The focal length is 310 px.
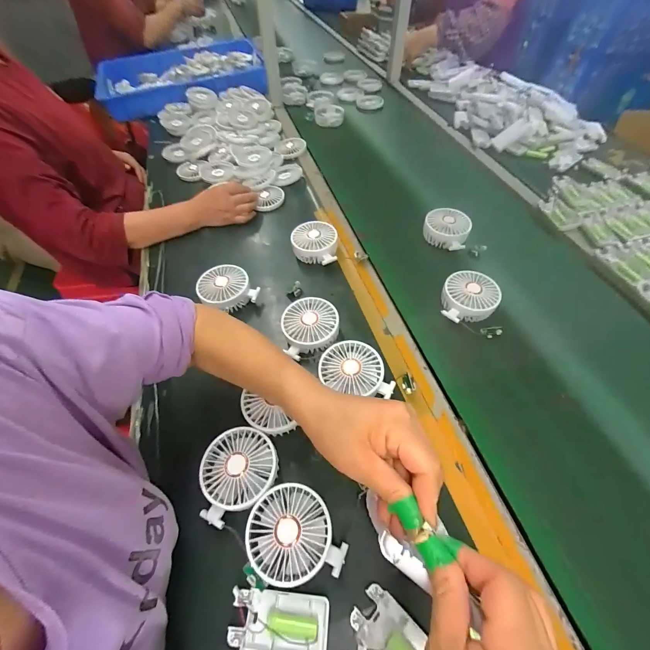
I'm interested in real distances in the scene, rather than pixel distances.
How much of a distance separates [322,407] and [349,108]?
40.21 inches

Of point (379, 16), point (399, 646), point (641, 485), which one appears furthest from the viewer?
point (379, 16)

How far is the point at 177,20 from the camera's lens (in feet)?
4.35

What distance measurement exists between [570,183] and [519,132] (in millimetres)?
199

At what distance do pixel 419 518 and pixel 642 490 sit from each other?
15.09 inches

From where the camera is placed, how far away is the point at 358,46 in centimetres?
116.3

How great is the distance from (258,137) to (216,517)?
0.87m

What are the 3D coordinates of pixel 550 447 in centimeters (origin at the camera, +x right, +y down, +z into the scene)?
(32.2, 17.5, 44.1)

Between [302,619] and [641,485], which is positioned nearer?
[302,619]

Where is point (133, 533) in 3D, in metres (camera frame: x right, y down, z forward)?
(-0.151, 0.165, 0.244)

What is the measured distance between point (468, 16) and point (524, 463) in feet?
3.97

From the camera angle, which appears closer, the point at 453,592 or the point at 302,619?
the point at 453,592

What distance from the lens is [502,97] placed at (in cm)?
85.2

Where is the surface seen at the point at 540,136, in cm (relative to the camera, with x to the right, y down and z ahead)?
(54.0, -47.2, 77.8)

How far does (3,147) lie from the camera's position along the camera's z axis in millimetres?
485

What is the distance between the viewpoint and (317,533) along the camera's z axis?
0.32 meters

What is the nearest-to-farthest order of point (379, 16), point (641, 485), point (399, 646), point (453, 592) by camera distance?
point (453, 592), point (399, 646), point (641, 485), point (379, 16)

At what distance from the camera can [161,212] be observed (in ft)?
2.03

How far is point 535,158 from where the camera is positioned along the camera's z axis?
759mm

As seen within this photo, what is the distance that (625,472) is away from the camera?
1.305 ft

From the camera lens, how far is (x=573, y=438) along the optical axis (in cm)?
43.1

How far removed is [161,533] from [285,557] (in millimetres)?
137
